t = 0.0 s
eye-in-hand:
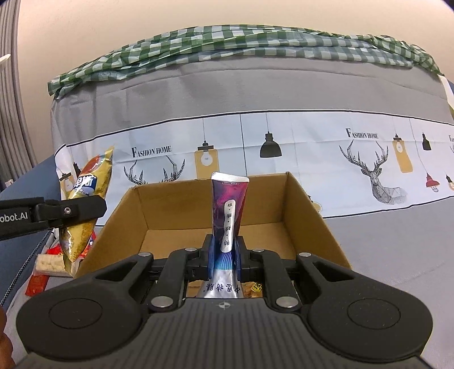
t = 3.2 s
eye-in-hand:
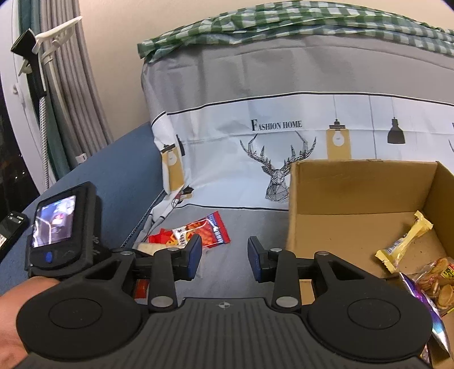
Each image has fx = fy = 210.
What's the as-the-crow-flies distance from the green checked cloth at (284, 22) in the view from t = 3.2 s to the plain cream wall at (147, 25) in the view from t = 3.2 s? 530 mm.
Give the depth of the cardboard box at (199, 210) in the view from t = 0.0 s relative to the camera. 383 mm.
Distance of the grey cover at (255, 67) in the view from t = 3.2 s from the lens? 467 mm.
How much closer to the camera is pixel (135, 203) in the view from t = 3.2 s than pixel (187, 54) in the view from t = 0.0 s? 91 mm.
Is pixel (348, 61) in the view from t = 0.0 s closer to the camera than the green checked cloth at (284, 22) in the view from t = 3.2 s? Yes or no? No.
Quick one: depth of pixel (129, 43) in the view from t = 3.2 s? 643 mm.
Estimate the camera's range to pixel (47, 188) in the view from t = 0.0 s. 424 mm.
